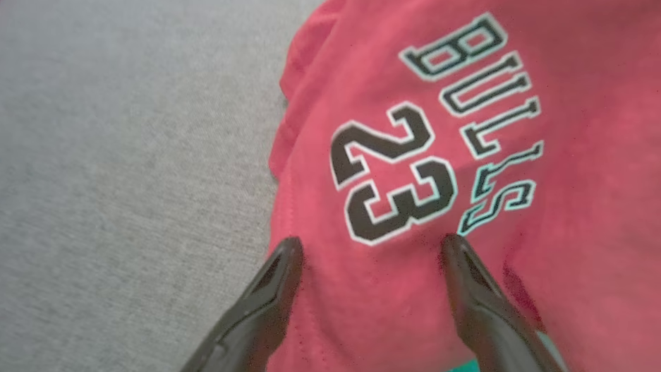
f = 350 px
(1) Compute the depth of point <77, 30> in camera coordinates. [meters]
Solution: Around 0.218 meters.
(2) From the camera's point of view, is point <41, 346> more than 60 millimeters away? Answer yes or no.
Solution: Yes.
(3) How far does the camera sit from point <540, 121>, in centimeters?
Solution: Around 9.4 centimeters.
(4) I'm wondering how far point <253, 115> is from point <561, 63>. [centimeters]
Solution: Around 12.6 centimeters.
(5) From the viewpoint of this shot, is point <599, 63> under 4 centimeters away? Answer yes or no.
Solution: No.
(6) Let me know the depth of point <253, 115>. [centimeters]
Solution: Around 17.1 centimeters.
